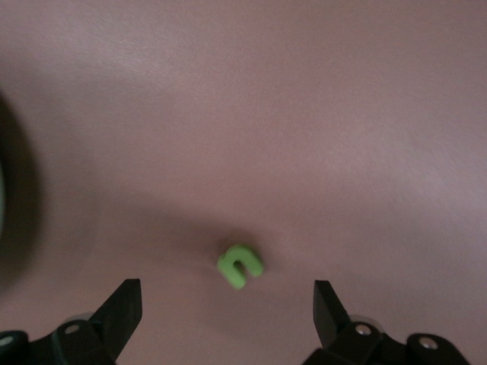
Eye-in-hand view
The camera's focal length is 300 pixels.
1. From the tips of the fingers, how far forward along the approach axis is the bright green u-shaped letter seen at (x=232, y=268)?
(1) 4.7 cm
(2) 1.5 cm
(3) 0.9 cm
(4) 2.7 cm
4
